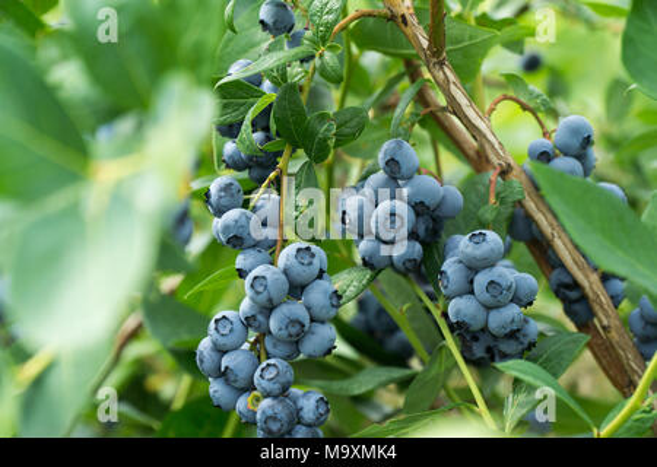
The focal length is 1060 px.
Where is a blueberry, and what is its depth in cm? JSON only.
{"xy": [481, 248], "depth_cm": 37.7}
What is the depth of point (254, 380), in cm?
35.6
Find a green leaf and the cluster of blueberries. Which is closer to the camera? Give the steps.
Green leaf: at (406, 423), depth ≈ 37.8 cm
Cluster of blueberries: at (529, 231), depth ≈ 42.4 cm
Comparison: 37.8 < 42.4
Answer: green leaf
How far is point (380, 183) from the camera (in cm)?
39.9
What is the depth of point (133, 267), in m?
0.247
